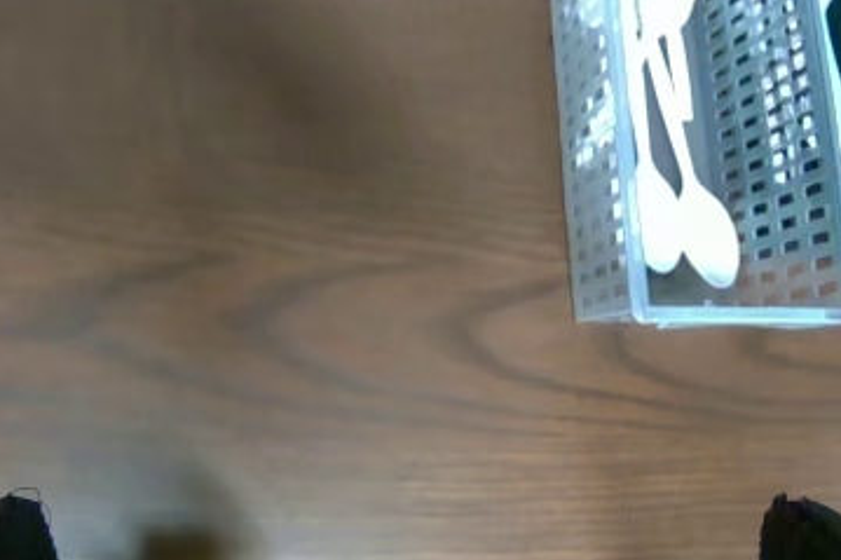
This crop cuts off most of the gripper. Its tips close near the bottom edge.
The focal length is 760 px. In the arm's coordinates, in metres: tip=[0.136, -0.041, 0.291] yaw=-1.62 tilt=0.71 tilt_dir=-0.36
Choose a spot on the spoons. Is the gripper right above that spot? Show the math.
Spoons: pixel (682, 200)
Spot straight below the gripper: (243, 460)
Error right in the picture ≈ 0.253 m
Error up in the picture ≈ 0.154 m
Picture right, in the arm's axes = (cos(yaw), sin(yaw)) = (cos(-1.62), sin(-1.62)) = (-0.049, -0.999)
Picture up, in the arm's axes = (-sin(yaw), cos(yaw)) = (0.999, -0.049)
Move = error right × picture right + error up × picture up = 0.253 × (-0.049, -0.999) + 0.154 × (0.999, -0.049) = (0.141, -0.260) m
New position = tip + move = (0.136, -0.041) + (0.141, -0.260) = (0.277, -0.301) m
Length of the move = √(0.141² + (-0.260)²) = 0.296 m
Lined up (within 0.02 m)? 0.296 ≥ 0.02, so no
